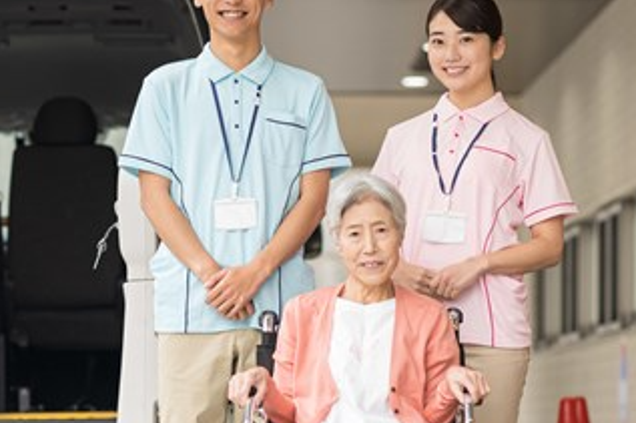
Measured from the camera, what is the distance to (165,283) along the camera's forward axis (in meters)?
4.86

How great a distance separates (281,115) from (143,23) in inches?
86.3

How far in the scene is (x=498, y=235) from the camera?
194 inches

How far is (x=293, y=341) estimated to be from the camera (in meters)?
4.59

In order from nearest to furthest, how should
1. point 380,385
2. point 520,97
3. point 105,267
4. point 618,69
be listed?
point 380,385, point 105,267, point 618,69, point 520,97

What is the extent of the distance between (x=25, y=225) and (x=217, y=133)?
5.43 ft

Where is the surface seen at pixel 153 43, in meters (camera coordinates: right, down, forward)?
(-0.53, -0.55, 7.15)

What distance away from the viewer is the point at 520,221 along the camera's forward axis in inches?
199

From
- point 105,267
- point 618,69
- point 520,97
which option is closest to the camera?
point 105,267

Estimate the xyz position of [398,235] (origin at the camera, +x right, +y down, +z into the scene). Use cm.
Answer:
(17, 5, 459)

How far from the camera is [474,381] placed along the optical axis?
441 cm

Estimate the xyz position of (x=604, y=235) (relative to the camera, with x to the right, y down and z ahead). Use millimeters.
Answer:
(1911, 161, 14704)

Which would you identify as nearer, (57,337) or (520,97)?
(57,337)

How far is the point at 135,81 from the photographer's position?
24.0ft

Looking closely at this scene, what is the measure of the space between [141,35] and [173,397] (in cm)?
249

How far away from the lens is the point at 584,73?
1525 cm

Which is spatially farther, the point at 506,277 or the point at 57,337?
the point at 57,337

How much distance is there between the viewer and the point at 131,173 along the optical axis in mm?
4973

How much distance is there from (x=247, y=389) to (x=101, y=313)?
2104 mm

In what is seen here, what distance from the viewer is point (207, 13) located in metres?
4.92

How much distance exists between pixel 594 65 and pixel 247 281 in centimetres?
1034

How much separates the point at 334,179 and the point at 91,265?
5.33ft

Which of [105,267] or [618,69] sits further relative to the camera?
[618,69]
